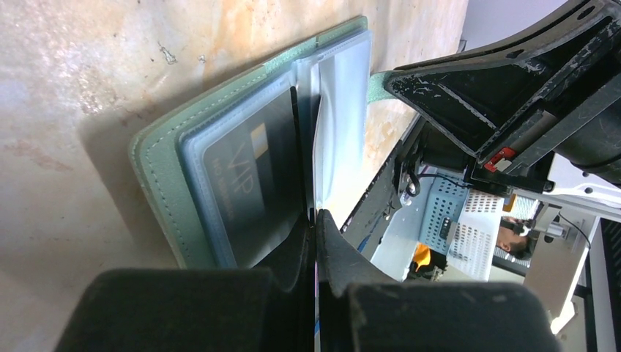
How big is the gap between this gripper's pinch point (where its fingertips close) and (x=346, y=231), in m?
0.133

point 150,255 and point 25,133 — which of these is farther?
point 150,255

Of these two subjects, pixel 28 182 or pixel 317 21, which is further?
pixel 317 21

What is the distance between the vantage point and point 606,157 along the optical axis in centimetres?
18.1

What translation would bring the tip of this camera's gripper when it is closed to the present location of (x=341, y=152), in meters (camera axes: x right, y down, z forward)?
(0.016, -0.034, 0.047)

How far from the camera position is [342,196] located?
0.248m

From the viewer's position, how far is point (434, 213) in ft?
2.583

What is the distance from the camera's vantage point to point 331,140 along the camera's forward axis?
7.00 inches

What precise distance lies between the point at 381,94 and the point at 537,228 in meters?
0.913

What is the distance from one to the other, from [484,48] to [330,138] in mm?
122

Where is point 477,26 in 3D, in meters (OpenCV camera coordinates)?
(0.309, -0.286, 0.600)

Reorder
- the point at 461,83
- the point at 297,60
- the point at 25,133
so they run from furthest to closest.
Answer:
1. the point at 461,83
2. the point at 297,60
3. the point at 25,133

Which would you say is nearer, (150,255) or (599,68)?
(150,255)

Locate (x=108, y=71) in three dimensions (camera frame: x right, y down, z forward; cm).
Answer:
(-4.9, -2.5, 7.4)

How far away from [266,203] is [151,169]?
5.6 cm

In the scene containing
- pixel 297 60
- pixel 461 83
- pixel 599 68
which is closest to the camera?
pixel 297 60

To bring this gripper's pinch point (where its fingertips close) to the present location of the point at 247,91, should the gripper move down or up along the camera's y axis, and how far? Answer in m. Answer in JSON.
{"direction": "up", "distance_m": 0.049}

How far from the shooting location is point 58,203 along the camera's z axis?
7.2cm

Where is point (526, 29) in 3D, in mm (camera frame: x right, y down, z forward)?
(130, -90, 193)

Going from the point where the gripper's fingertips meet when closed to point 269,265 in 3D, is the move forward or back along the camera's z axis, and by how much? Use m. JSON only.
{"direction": "back", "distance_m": 0.066}

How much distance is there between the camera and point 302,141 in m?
0.149

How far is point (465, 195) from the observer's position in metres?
0.735

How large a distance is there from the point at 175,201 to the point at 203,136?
0.070ft

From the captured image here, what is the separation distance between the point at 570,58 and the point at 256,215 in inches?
7.08

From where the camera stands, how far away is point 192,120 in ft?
0.306

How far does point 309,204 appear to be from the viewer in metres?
0.159

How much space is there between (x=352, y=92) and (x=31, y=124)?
5.91 inches
